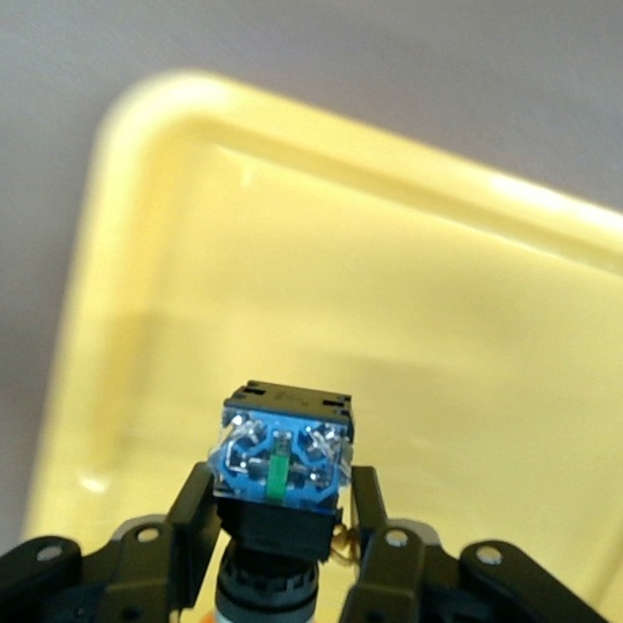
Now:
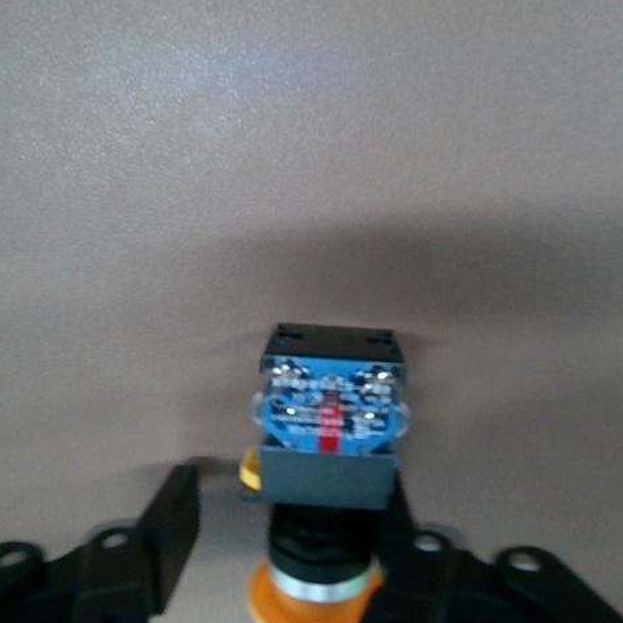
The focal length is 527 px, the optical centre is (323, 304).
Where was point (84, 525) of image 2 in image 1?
out of view
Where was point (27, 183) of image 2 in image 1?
out of view
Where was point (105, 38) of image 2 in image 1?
out of view
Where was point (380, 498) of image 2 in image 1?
on the gripper
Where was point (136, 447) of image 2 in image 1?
out of view
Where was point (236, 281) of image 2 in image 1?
out of view
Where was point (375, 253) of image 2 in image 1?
out of view
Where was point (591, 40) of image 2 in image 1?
out of view
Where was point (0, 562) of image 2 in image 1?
on the gripper
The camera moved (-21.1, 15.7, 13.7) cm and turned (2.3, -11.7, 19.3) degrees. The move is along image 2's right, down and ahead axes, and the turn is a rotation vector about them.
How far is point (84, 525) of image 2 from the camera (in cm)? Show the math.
Match in image 1: out of view, so can't triangulate
Depth ≈ 16.5 cm
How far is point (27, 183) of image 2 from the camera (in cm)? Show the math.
Match in image 1: out of view, so can't triangulate
Depth ≈ 14.1 cm
